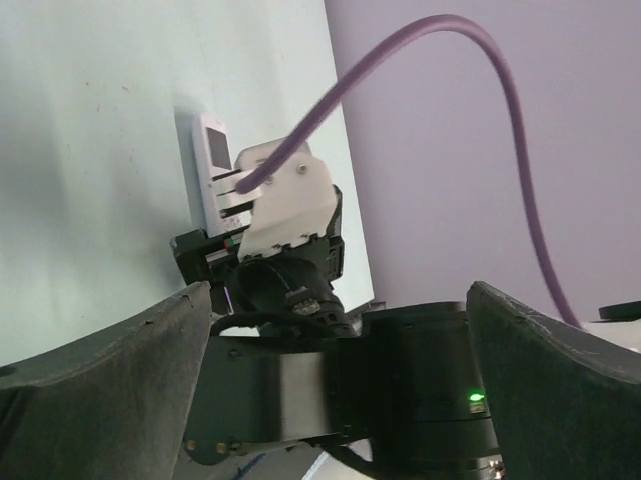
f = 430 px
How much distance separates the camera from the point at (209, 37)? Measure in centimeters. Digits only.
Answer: 46.5
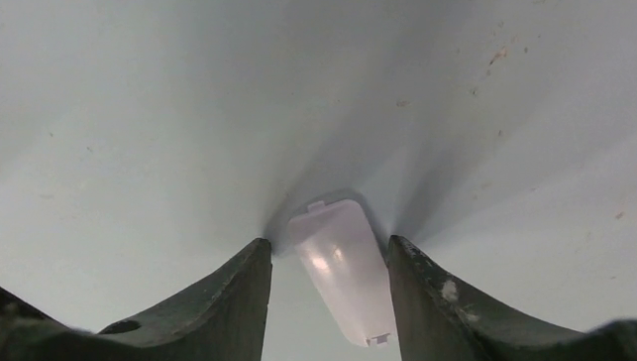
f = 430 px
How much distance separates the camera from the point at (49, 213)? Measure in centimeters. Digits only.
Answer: 14.7
